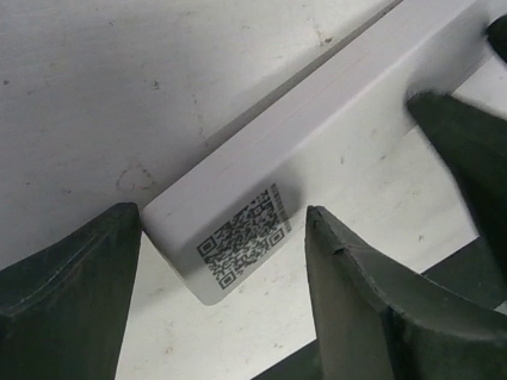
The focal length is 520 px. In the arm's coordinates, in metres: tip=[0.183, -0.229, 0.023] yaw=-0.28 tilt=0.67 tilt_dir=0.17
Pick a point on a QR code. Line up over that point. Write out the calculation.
QR code: at (246, 237)
Going straight down, the gripper lands at: (220, 212)
Error right in the picture ≈ 0.004 m
Error up in the picture ≈ -0.006 m
Picture right, in the arm's axes = (cos(yaw), sin(yaw)) = (cos(-0.28), sin(-0.28)) = (0.961, -0.276)
Picture up, in the arm's axes = (-sin(yaw), cos(yaw)) = (0.276, 0.961)
Move = error right * picture right + error up * picture up = 0.004 * (0.961, -0.276) + (-0.006) * (0.276, 0.961) = (0.002, -0.007) m
New position = tip + move = (0.183, -0.229) + (0.002, -0.007) = (0.185, -0.236) m
Distance to move = sqrt(0.002^2 + (-0.007)^2) = 0.007 m
Lined up before the move (within 0.02 m)? 0.007 < 0.02, so yes
